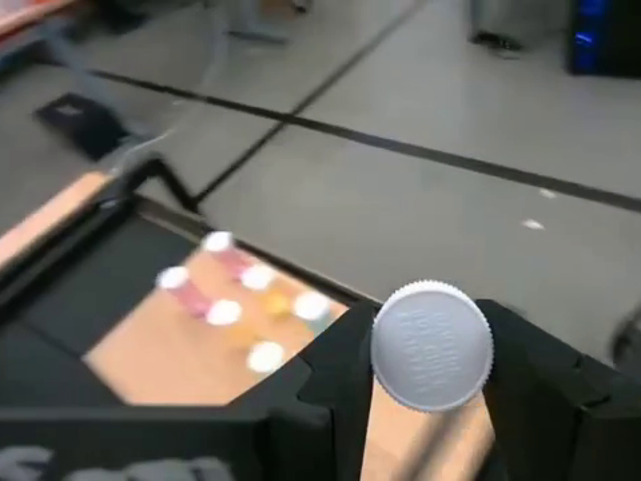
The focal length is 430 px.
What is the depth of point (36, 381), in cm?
51.4
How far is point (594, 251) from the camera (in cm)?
149.9
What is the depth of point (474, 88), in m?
2.288
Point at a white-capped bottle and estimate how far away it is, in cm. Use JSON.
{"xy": [433, 342], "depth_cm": 8.8}
